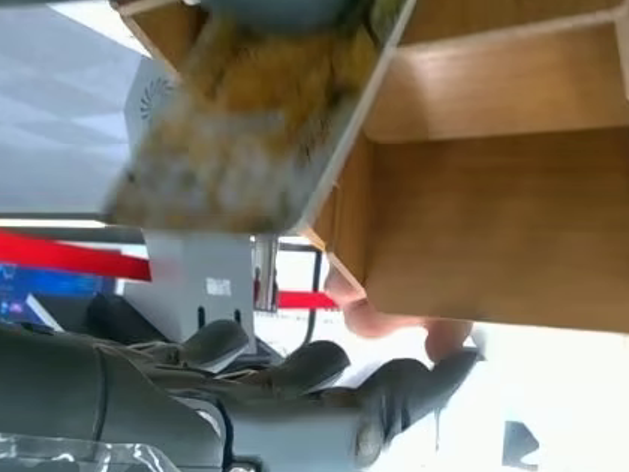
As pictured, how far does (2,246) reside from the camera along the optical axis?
0.93 metres

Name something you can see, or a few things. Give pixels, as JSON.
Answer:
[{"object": "gold-patterned room key card", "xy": [261, 111]}]

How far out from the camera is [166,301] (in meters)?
1.16

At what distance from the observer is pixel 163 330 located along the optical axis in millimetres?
1148

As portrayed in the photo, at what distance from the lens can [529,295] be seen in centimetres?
21.9

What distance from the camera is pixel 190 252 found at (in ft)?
3.80

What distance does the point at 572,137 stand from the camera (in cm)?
22.8

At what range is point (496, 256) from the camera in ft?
0.76
